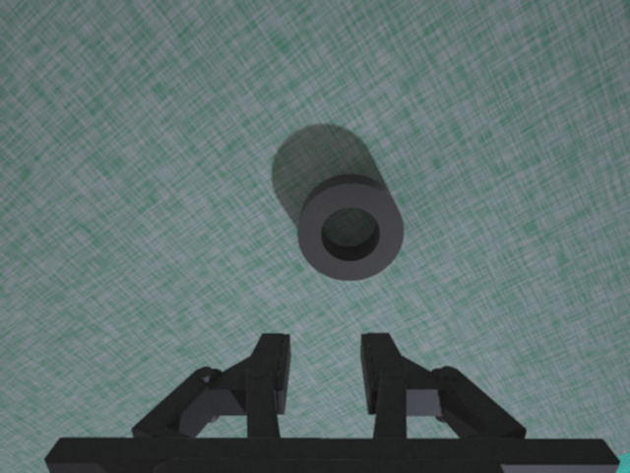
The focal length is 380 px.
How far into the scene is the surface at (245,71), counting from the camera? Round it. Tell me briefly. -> 0.19 m from the camera.
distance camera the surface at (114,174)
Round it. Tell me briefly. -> 0.21 m.
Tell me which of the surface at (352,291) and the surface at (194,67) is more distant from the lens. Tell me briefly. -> The surface at (352,291), I'd say.
